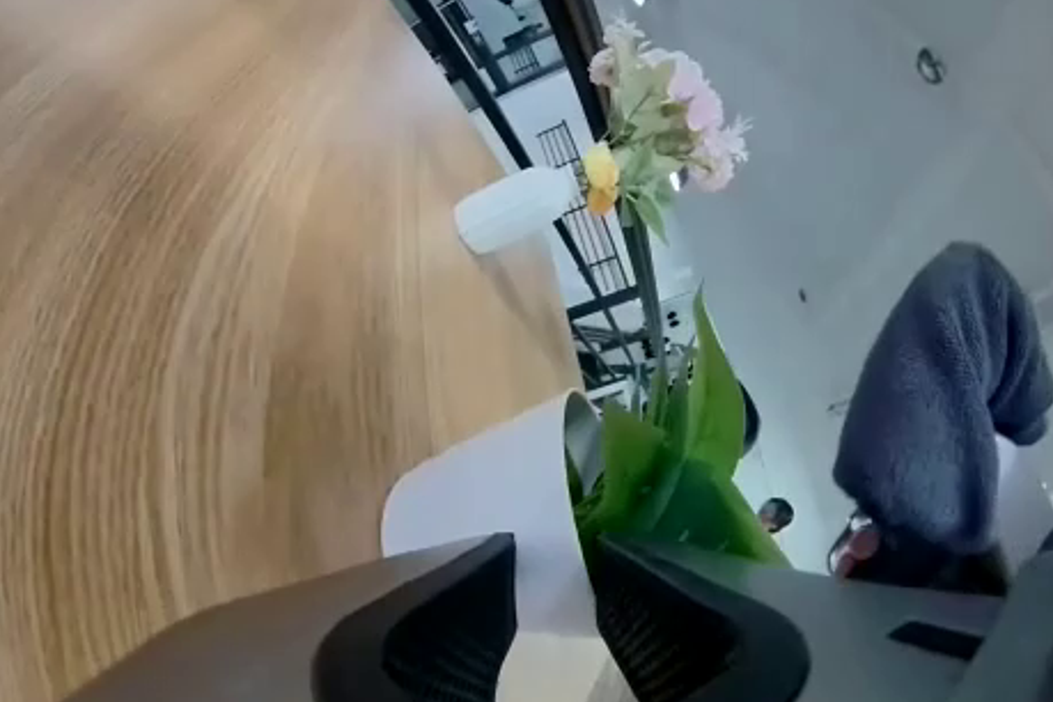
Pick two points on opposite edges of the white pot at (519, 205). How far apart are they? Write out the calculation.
True size ≈ 6.1 cm
Edges: (504, 177), (529, 233)
Size in the image = √((529 - 504)² + (233 - 177)²) = 61 px
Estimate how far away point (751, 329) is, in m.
5.116
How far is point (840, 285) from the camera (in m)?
3.411
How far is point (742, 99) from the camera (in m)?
3.750
